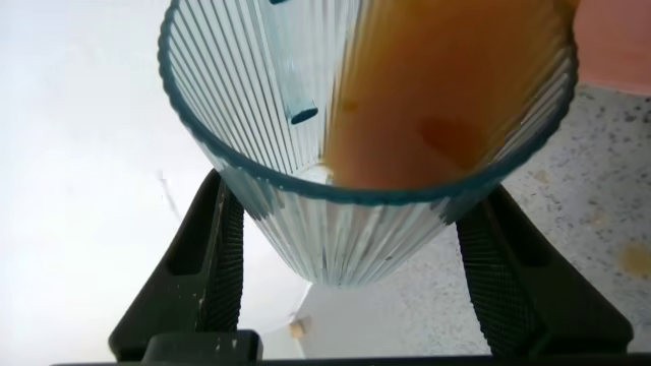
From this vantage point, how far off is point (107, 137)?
22.1 cm

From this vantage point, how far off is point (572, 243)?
19.7 cm

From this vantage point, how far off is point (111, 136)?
22.1 cm

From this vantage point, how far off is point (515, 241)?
8.5 cm

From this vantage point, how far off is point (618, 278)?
17.9 cm

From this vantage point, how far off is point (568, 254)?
20.2 cm

